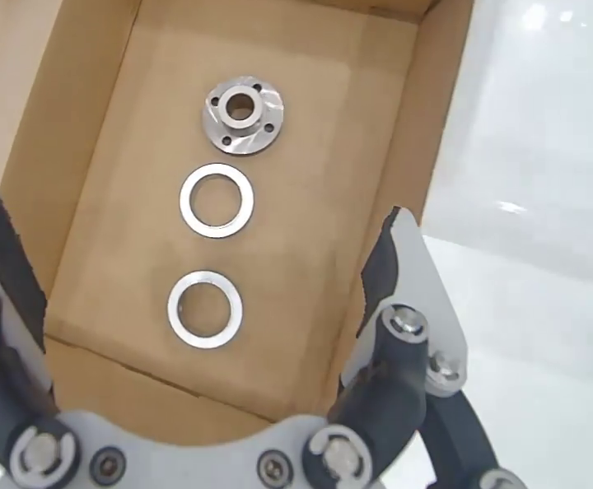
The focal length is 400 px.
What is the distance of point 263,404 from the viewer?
0.270 metres

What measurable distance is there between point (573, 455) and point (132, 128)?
13.76 inches

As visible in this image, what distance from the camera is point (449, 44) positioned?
0.217m

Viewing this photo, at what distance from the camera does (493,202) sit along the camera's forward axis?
275 millimetres

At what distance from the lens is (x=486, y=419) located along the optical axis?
27.6cm

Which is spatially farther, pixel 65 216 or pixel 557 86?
pixel 557 86

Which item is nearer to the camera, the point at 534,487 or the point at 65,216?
the point at 65,216

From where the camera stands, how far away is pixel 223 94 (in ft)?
0.806

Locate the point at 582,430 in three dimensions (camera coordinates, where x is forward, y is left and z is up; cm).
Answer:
(28.1, -16.8, -11.0)

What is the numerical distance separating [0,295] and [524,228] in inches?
11.20

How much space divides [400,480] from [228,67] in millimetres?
287

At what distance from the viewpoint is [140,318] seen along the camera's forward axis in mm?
266

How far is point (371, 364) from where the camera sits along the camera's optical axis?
9.0 cm

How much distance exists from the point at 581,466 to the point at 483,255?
0.453 ft

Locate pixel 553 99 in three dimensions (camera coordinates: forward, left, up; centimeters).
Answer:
(27.7, -16.1, 9.2)

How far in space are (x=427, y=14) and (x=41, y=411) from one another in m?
0.296

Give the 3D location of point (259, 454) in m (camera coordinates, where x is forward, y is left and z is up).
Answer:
(0.066, 0.006, -0.033)

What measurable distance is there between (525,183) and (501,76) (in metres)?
0.070

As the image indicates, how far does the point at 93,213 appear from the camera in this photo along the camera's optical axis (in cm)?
26.4

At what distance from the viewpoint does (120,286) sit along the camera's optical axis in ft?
0.870
